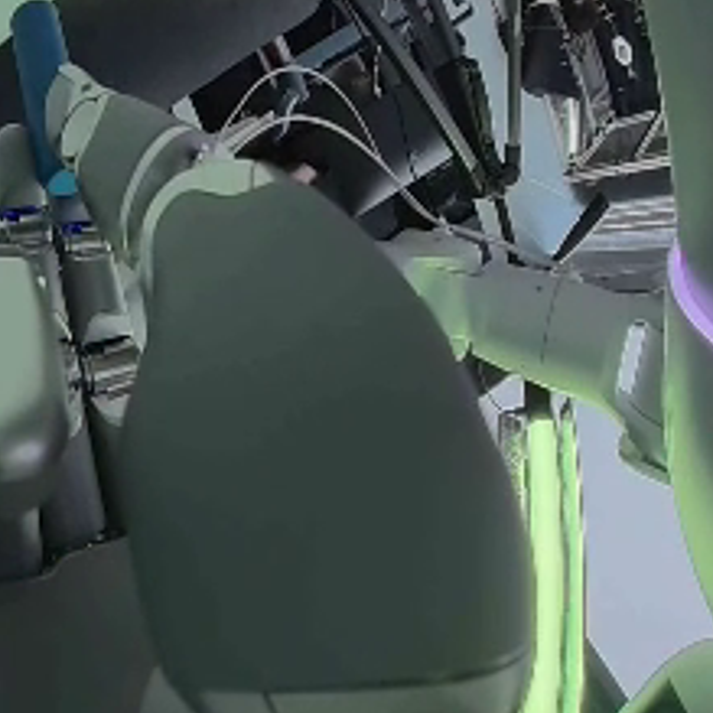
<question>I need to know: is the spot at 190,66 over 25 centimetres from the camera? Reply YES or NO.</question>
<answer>YES</answer>
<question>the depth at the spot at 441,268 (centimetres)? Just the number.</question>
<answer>50.3</answer>
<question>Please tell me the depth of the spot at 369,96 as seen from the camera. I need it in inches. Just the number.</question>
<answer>58.6</answer>
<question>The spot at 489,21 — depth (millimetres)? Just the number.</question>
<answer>2835</answer>
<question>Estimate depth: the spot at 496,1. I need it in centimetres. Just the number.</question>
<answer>278.1</answer>
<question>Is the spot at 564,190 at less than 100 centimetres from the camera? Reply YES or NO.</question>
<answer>NO</answer>
